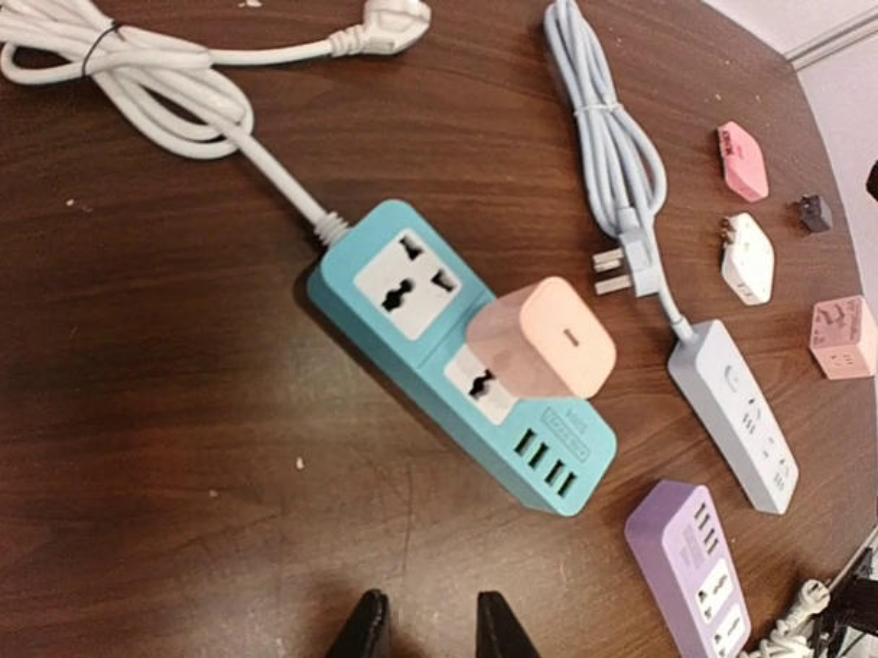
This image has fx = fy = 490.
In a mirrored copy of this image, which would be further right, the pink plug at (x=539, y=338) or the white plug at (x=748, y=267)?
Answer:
The pink plug
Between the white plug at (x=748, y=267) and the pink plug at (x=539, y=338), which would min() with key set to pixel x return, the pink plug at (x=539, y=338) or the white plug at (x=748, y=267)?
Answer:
The pink plug
